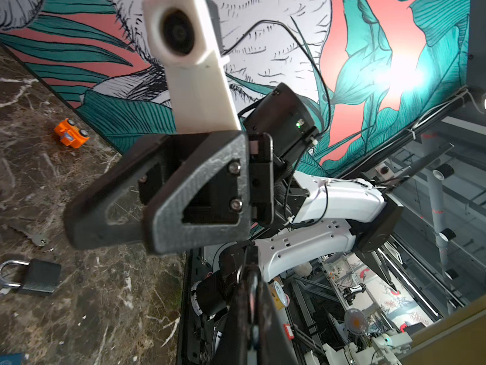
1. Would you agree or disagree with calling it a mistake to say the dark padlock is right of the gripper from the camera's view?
Agree
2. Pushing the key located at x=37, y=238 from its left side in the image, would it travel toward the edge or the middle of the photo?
The middle
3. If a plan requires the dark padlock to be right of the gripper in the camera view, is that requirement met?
No
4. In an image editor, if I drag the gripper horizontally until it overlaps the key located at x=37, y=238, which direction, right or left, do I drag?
Left
